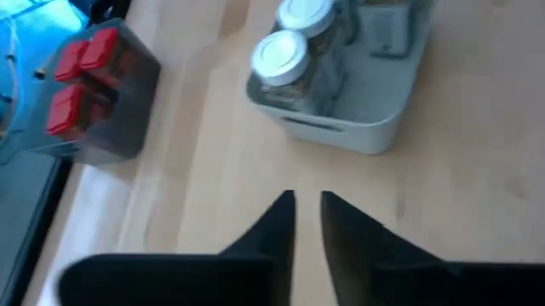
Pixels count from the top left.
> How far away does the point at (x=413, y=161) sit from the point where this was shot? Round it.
0.26m
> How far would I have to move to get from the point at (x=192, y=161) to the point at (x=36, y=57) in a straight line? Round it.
3.29m
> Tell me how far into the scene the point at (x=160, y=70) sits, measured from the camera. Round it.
0.45m
